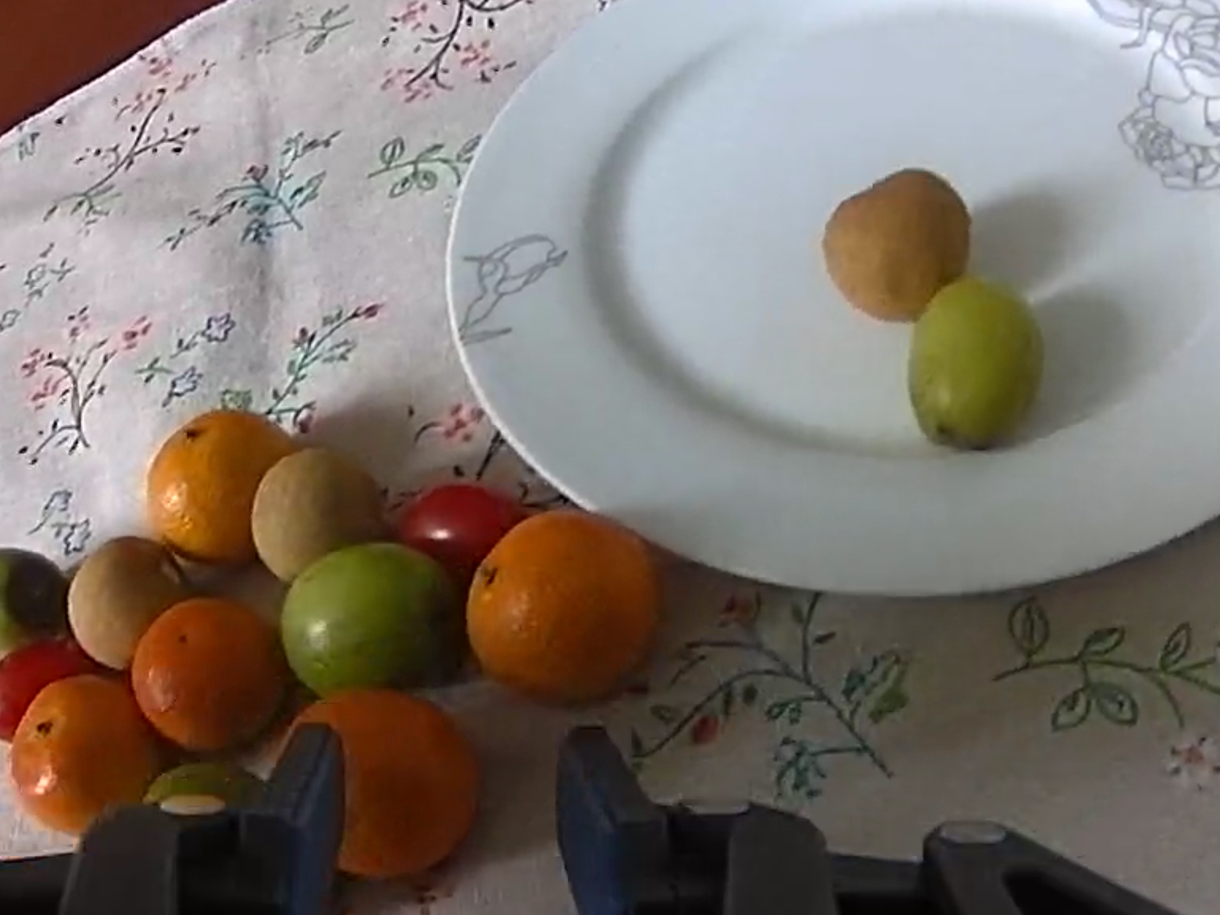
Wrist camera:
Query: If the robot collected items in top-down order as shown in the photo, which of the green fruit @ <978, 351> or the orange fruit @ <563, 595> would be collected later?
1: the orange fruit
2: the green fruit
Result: 1: the orange fruit
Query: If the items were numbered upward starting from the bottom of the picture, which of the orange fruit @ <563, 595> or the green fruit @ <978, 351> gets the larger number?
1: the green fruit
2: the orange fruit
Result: 1: the green fruit
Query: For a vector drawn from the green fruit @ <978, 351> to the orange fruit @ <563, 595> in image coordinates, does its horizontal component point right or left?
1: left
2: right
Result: 1: left
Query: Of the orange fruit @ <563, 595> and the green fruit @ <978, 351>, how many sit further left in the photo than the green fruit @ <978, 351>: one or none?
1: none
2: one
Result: 2: one
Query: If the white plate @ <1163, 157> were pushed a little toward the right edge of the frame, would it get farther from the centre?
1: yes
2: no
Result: 1: yes
